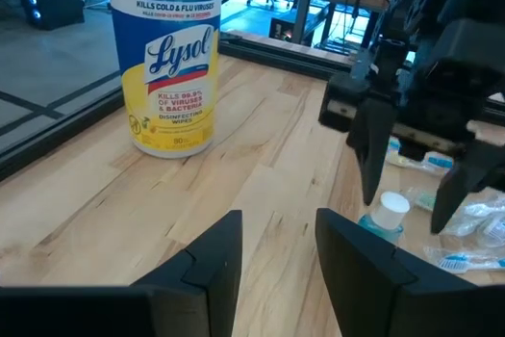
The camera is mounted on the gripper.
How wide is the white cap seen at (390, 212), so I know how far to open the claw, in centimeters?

1.8

